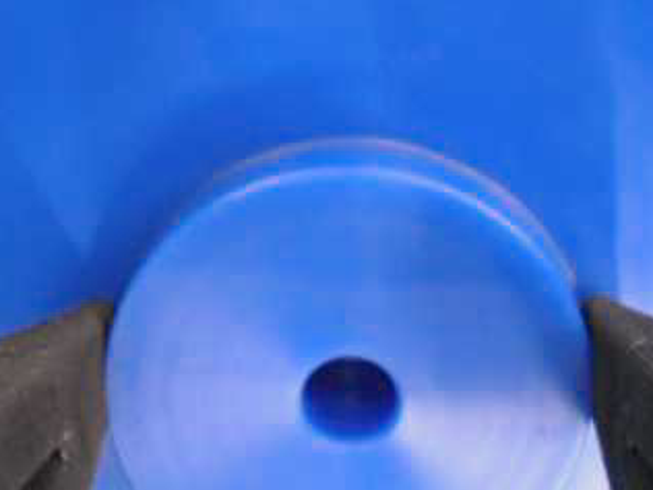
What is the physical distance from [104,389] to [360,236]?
3.6cm

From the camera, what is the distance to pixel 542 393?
158 millimetres

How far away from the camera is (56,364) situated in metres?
0.143

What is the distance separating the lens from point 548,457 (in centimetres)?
16.0

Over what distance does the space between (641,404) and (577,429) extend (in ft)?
0.087

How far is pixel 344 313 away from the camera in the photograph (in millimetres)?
159

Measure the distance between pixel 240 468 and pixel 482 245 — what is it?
0.041 metres

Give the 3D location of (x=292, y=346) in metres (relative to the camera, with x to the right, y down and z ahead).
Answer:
(-0.004, 0.012, 0.160)

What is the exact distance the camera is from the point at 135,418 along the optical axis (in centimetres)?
16.1

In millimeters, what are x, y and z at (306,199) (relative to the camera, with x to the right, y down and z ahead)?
(-2, -5, 157)

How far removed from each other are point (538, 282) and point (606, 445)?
0.068ft

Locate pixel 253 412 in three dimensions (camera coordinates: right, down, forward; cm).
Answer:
(-0.9, 2.0, 16.1)

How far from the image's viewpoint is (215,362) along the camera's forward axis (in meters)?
0.159

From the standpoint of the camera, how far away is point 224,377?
0.160 meters

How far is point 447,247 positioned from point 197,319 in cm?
3.1

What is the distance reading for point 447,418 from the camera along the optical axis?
159mm

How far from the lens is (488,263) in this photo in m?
0.156
